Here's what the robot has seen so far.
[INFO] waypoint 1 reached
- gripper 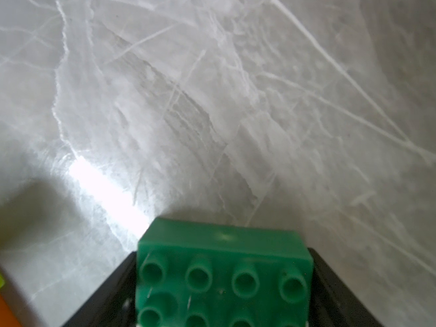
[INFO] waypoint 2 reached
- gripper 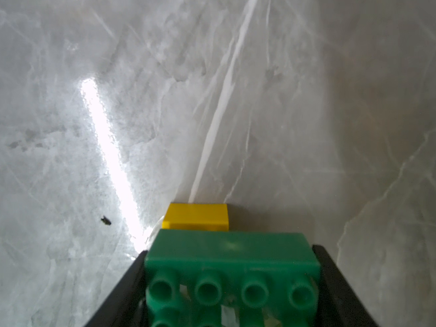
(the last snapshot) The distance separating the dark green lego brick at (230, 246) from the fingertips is 0.017 m.
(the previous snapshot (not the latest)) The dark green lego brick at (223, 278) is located 0.017 m from the end effector's fingertips.
